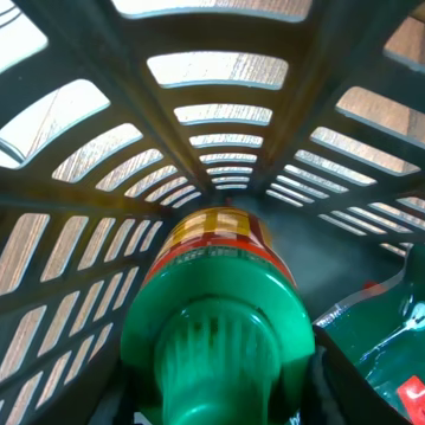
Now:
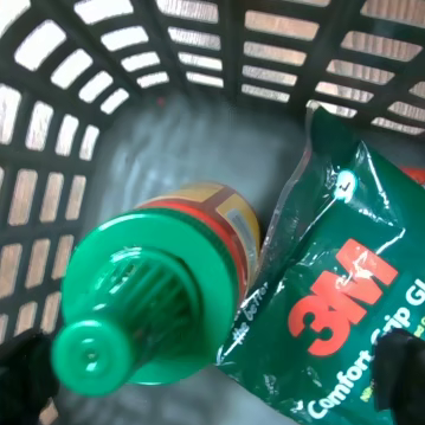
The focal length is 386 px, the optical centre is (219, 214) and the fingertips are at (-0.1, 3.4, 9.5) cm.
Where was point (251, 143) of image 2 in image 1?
[311, 257]
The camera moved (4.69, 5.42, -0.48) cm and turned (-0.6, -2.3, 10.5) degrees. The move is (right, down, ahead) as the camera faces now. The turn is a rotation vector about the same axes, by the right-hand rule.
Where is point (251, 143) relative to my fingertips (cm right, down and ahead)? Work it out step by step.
Match in image 1: (311, 257)
Lens distortion: small
With the camera's turn undone = (311, 257) rotated by (0.6, 2.3, -10.5) degrees = (333, 234)
Disparity in y = 234 - 143 = 91 px
Pixels from centre = 234 - 214 = 20 px
Depth = (focal length × move down - pixels from centre × move ahead) / disparity = (386 × 5.42 - 20 × (-0.48)) / 91 = (2092.12 - (-9.6)) / 91 = 2101.72 / 91 = 23.1 cm
Right of the camera = (x - centre x) × depth / focal length = (251 - 219) × 23.1 / 386 = 1.9 cm
Down from the camera = (y - centre y) × depth / focal length = (143 - 214) × 23.1 / 386 = -4.2 cm
Offset = (right, down, depth) - fingertips = (1.9, -4.2, 23.1) - (-0.1, 3.4, 9.5) = (2.0, -7.6, 13.6) cm
Between the fingers? no
